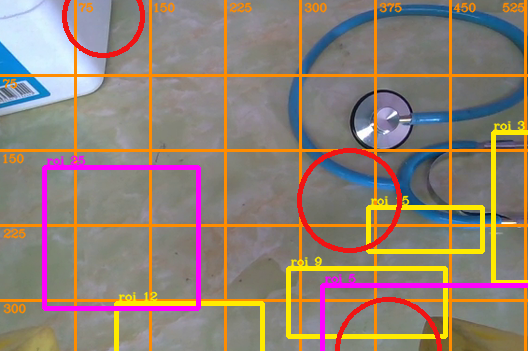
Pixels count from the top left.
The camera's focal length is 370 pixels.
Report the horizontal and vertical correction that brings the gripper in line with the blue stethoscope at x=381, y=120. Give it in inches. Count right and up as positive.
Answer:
(4.2, 0.5)
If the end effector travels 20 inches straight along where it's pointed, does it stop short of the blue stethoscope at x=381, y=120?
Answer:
No.
